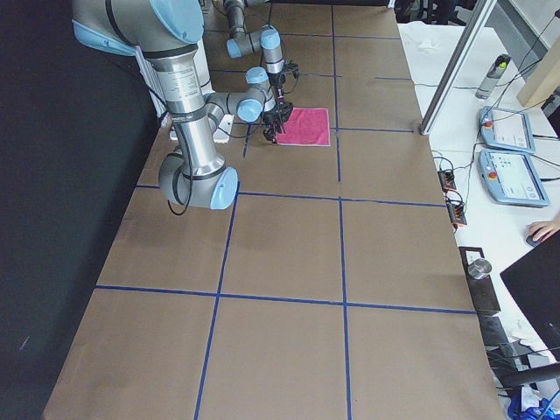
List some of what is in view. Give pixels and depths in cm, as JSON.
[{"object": "grey water bottle", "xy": [498, 67], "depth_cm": 162.6}, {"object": "wooden board", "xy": [543, 79], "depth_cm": 159.5}, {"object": "black monitor corner", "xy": [534, 280], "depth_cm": 88.0}, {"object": "aluminium frame post", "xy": [483, 13], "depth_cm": 101.3}, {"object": "black box under cup", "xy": [484, 297], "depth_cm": 105.2}, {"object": "crumpled white tissue", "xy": [428, 44], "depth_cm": 203.8}]
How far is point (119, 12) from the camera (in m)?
0.607
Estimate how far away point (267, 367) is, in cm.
90.3
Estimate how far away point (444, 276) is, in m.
1.057
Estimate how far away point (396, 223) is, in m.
1.176
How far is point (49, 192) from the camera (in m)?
0.917
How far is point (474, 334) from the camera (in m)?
0.953
